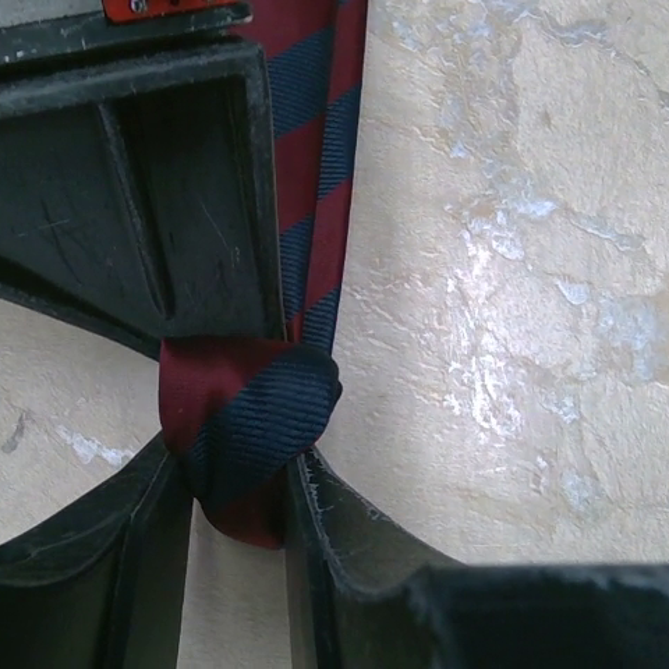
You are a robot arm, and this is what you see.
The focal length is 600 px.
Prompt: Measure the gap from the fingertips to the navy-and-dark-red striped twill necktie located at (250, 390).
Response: The Euclidean distance from the gripper fingertips to the navy-and-dark-red striped twill necktie located at (250, 390) is 2.6 centimeters.

